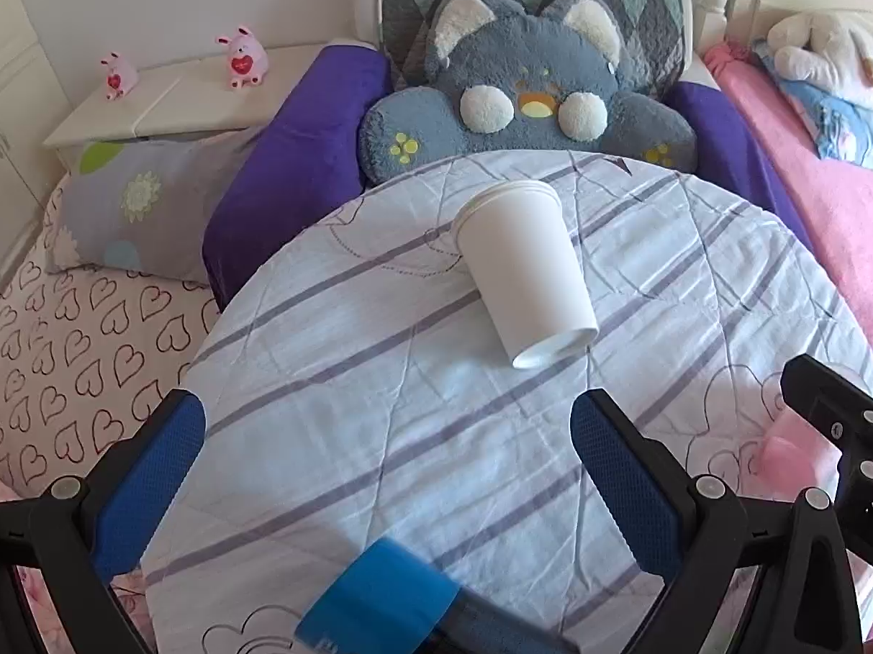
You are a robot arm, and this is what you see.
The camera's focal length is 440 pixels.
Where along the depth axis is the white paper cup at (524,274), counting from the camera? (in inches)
That's 9.1 inches.

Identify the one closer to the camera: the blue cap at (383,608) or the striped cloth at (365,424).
The nearer one is the blue cap.

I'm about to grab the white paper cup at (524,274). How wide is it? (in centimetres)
6.1 centimetres, roughly.

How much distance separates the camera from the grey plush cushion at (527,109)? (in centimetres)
73.7 centimetres, roughly.

